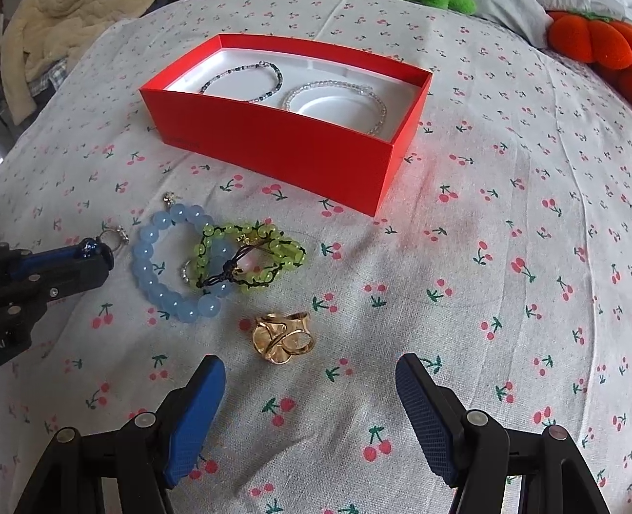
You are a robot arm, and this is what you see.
Operator: Give me the depth of the point at (286,159). Tell me briefly.
Robot: The depth of the point at (286,159) is 163mm.
Operator: I want to know how far the point at (321,369) is from the camera. Tell me briefly.
Robot: The point at (321,369) is at a depth of 124mm.
Operator: how far apart the point at (452,151) and the point at (507,324)
Use a full sentence.
Robot: The point at (507,324) lies at a distance from the point at (452,151) of about 131mm.
Operator: What's the depth to the point at (267,433)? Use a full sentence.
Robot: The camera's distance to the point at (267,433) comes out to 107mm.
Operator: How far is the point at (452,151) from where the picture was taken? Use a full sentence.
Robot: The camera's distance to the point at (452,151) comes out to 196mm.
Operator: From this vantage point, how far off is the point at (507,324)? Tell me briefly.
Robot: The depth of the point at (507,324) is 128mm.
